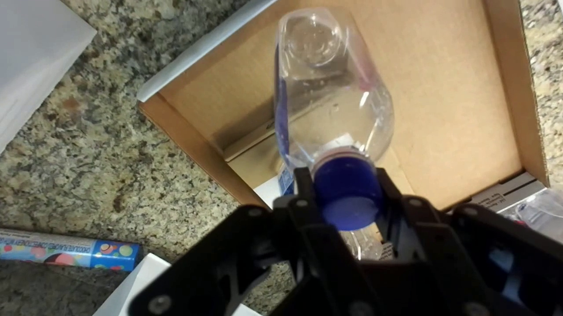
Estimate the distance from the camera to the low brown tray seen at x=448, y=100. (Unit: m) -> 0.368 metres
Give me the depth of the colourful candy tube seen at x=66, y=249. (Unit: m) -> 0.396 metres
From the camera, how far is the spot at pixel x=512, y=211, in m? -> 0.502 metres
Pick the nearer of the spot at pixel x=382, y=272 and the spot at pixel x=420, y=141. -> the spot at pixel x=382, y=272
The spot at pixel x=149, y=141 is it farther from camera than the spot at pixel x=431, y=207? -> yep
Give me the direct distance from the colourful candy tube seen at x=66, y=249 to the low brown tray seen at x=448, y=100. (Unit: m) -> 0.490 metres
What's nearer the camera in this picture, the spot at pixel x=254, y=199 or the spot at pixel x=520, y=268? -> the spot at pixel x=520, y=268
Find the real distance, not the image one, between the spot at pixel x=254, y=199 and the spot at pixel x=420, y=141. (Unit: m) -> 0.217 metres
